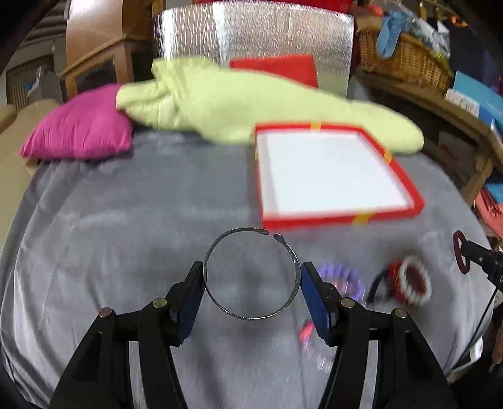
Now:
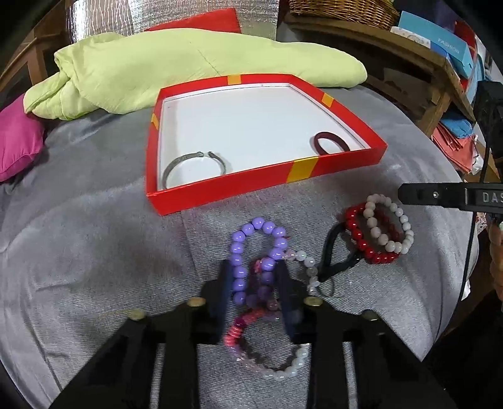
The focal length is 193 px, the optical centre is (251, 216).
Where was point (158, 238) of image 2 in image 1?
[261, 257]
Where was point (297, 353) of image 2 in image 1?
hidden
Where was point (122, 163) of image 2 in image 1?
[224, 189]
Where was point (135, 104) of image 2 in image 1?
[231, 134]
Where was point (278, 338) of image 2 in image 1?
hidden
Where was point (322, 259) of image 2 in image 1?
[370, 293]
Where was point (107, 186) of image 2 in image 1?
[212, 205]
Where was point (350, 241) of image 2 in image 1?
[389, 284]
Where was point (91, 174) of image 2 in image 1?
[193, 189]
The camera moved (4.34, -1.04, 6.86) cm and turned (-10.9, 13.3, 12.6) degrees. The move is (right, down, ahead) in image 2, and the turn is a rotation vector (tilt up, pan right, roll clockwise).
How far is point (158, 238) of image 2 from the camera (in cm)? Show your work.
Same point in image 1: (261, 257)
Lens distortion: too large to triangulate
Depth by eye ≈ 14.5 cm
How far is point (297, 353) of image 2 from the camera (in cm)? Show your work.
Same point in image 1: hidden, so can't triangulate
Depth by eye ≈ 10.1 cm
